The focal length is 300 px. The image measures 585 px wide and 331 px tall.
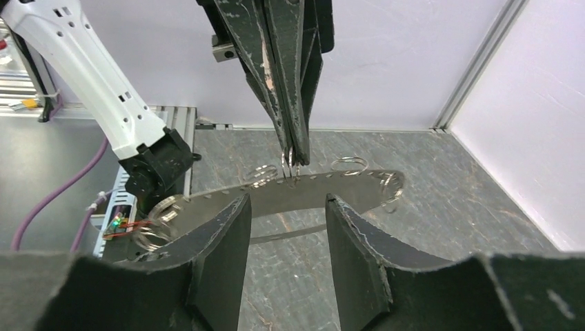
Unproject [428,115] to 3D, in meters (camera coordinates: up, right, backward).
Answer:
(0.153, 0.411, -0.891)

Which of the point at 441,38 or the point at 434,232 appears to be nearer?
the point at 434,232

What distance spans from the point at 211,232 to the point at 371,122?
833mm

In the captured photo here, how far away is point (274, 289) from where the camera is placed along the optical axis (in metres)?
0.437

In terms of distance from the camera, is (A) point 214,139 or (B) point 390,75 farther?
(B) point 390,75

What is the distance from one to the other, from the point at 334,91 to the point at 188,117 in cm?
37.1

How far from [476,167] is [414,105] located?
0.776ft

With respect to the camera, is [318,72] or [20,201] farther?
[20,201]

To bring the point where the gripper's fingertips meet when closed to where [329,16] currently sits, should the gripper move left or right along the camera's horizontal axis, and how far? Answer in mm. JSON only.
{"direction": "right", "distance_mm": 24}

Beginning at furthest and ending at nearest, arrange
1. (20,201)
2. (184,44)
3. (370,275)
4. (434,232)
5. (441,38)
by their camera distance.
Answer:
(441,38)
(184,44)
(434,232)
(20,201)
(370,275)

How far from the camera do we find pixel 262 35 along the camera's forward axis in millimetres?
140

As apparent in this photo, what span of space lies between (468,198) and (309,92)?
0.620 m

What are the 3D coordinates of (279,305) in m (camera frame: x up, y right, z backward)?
(-0.196, -0.017, -0.421)

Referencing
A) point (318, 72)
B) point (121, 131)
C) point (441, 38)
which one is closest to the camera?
point (318, 72)

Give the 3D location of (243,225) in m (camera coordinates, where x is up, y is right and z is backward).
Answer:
(-0.026, -0.020, -0.129)

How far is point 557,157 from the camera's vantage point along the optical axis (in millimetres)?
617

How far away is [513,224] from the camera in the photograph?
0.619 metres

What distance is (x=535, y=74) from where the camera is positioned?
65.6cm

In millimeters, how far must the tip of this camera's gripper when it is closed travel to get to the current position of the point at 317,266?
359

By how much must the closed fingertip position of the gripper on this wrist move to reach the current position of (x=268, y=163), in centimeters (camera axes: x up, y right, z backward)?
(2.3, -4.7, -48.3)

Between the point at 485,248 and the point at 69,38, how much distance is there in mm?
721

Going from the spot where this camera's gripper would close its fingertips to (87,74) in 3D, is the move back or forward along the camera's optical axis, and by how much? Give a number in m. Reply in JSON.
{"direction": "forward", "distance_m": 0.197}

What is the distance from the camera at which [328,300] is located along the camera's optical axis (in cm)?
43.7

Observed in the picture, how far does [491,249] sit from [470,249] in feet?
0.150

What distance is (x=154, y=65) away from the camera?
64.7 cm

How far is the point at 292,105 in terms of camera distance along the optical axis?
5.78 inches

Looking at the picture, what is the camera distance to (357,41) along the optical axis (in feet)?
2.264
